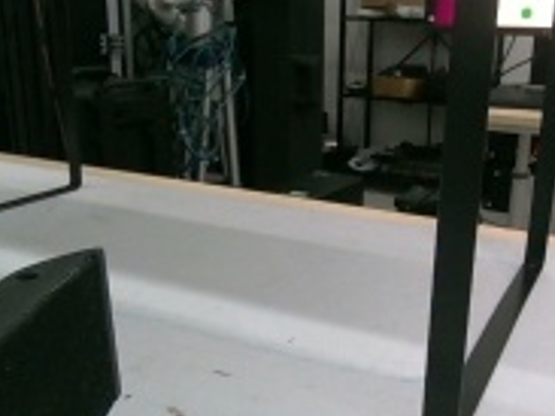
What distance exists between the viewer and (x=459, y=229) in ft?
0.607

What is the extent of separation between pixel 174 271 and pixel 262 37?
226.3cm

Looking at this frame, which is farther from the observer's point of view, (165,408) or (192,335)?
(192,335)

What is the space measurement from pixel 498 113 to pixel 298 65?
135.9 centimetres

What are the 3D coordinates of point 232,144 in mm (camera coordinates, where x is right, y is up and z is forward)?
(-170, 249, 2656)

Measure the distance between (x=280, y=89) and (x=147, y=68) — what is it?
548mm

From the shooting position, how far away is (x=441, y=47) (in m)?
3.216

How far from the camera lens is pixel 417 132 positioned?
339.2cm

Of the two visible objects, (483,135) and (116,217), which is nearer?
(483,135)

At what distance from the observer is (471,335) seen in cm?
28.9

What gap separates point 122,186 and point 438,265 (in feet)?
1.293

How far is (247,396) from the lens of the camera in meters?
0.244

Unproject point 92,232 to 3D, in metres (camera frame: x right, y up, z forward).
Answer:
(-0.115, -0.016, 0.433)

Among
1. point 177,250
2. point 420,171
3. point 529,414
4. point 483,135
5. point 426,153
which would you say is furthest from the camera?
point 426,153

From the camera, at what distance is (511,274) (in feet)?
1.179

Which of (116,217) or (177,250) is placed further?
(116,217)

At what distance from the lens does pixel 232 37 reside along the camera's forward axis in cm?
263.3

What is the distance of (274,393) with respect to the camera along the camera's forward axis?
0.805 ft

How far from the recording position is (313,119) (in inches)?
105.68

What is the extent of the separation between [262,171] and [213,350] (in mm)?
2362

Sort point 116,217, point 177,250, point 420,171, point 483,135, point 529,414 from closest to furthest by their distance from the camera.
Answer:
point 483,135 → point 529,414 → point 177,250 → point 116,217 → point 420,171

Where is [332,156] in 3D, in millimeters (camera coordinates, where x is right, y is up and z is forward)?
(292, 267, 3438)

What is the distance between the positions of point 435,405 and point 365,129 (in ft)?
11.063
